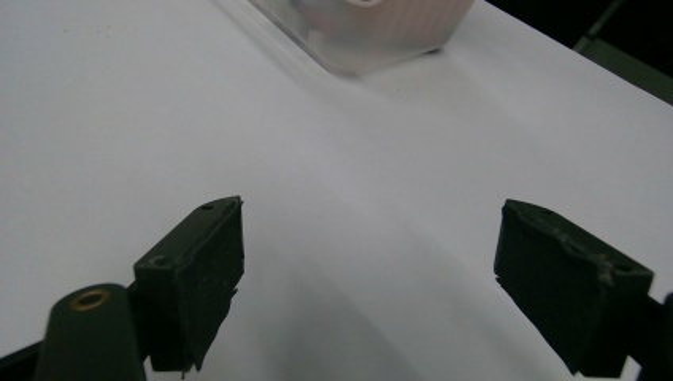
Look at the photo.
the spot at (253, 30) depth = 0.240 metres.
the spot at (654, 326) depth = 0.063 metres.
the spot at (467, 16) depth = 0.353 metres.
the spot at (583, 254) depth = 0.069 metres.
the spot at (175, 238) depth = 0.072 metres.
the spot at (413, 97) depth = 0.236 metres.
